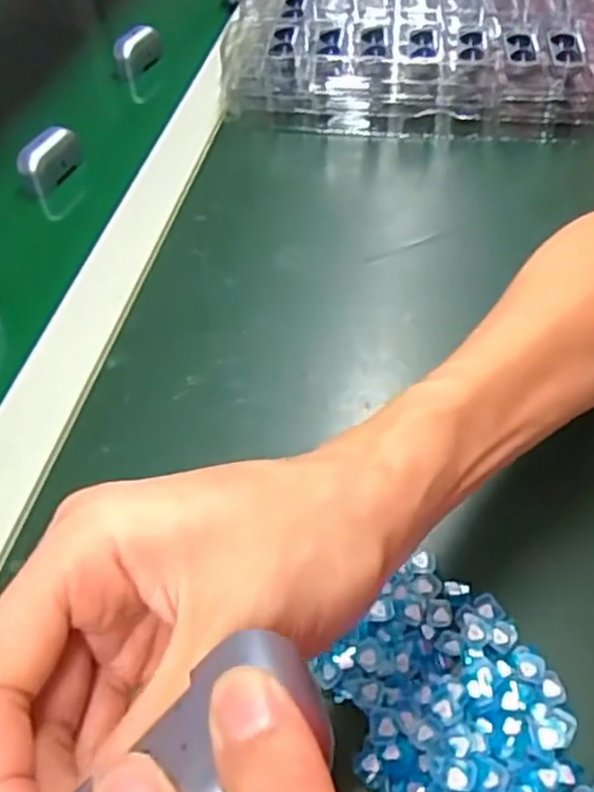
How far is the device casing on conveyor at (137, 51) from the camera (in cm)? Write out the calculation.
Edges: (138, 25), (137, 75)
Actual size: about 4.7 cm
Size in the image = sqrt((138 - 137)^2 + (75 - 25)^2) = 50 px
Focal length: about 710 px
Distance = focal length * actual size / size in the image = 710 * 4.7 / 50 = 66.7 cm
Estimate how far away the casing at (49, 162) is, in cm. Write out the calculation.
Edges: (23, 185), (76, 135)
Actual size: about 5.5 cm
Size in the image = sqrt((76 - 23)^2 + (185 - 135)^2) = 73 px
Distance = focal length * actual size / size in the image = 710 * 5.5 / 73 = 53.5 cm
